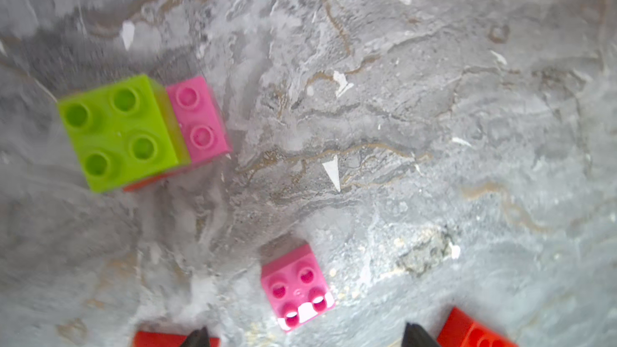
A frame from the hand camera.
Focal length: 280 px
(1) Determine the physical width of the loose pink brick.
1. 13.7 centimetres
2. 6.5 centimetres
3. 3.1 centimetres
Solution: 3
